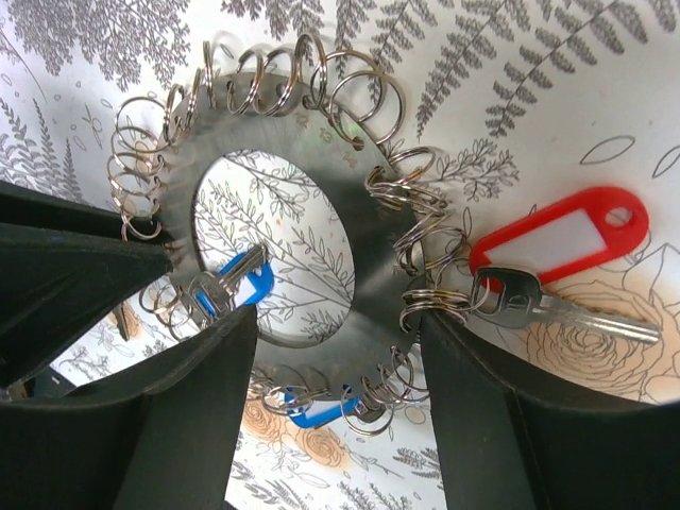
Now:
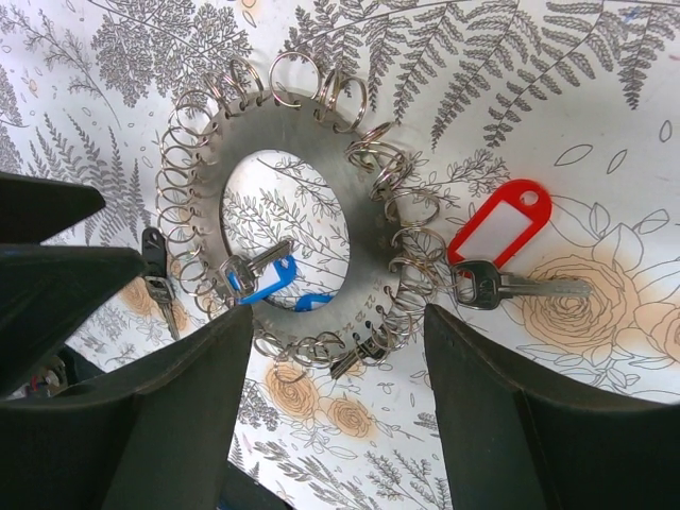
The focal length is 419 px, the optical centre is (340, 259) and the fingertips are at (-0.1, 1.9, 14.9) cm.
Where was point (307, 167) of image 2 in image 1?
[262, 155]
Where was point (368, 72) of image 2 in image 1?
[334, 33]
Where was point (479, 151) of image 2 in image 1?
[479, 141]
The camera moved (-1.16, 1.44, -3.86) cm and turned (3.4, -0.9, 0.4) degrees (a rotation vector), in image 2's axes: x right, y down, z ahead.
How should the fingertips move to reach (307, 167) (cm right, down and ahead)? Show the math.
Same point in image 1: (262, 155)
Lens distortion: small
Corrected for the turn = (262, 155) rotated by (-3.4, 0.9, -0.4) degrees = (269, 182)
Disparity in x = 269 - 307 = -38 px
Pixels from centre = 269 - 340 = -71 px
Depth = (focal length * move right - pixels from centre * move ahead) / disparity = (419 * (-1.16) - (-71) * (-3.86)) / (-38) = (-486.04 - 274.06) / (-38) = -760.1 / (-38) = 20.0 cm
Right of the camera = (x - centre x) * depth / focal length = (307 - 340) * 20.0 / 419 = -1.6 cm
Down from the camera = (y - centre y) * depth / focal length = (167 - 259) * 20.0 / 419 = -4.4 cm
Offset = (right, down, depth) - fingertips = (-1.6, -4.4, 20.0) - (-0.1, 1.9, 14.9) = (-1.5, -6.3, 5.1) cm
Between the fingers? no
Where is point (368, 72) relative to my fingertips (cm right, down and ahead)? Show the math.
Same point in image 1: (334, 33)
Lens distortion: small
Corrected for the turn = (334, 33) rotated by (-3.4, 0.9, -0.4) degrees = (339, 64)
Disparity in x = 339 - 368 = -29 px
Pixels from centre = 339 - 340 = -1 px
Depth = (focal length * move right - pixels from centre * move ahead) / disparity = (419 * (-1.16) - (-1) * (-3.86)) / (-29) = (-486.04 - 3.86) / (-29) = -489.9 / (-29) = 16.9 cm
Right of the camera = (x - centre x) * depth / focal length = (368 - 340) * 16.9 / 419 = 1.1 cm
Down from the camera = (y - centre y) * depth / focal length = (72 - 259) * 16.9 / 419 = -7.5 cm
Offset = (right, down, depth) - fingertips = (1.1, -7.5, 16.9) - (-0.1, 1.9, 14.9) = (1.2, -9.4, 2.0) cm
Between the fingers? no
